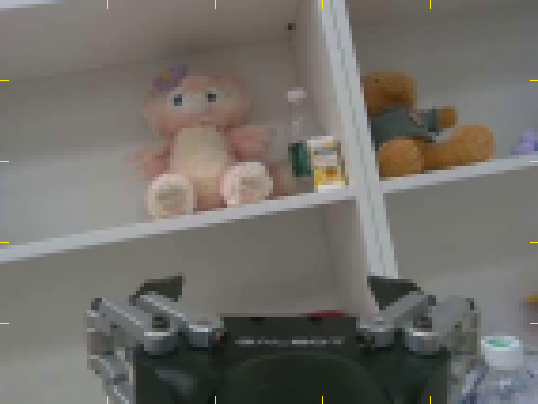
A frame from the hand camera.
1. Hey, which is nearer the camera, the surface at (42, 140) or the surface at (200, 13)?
the surface at (200, 13)
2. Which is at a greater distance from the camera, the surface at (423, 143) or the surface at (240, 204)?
the surface at (423, 143)
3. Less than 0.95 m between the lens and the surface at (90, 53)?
yes
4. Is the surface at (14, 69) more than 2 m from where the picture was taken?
no
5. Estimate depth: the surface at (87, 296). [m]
0.75 m
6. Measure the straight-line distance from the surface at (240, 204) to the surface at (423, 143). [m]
0.34 m
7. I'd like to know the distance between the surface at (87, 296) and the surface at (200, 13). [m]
0.56 m
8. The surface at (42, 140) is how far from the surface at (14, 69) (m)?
0.13 m
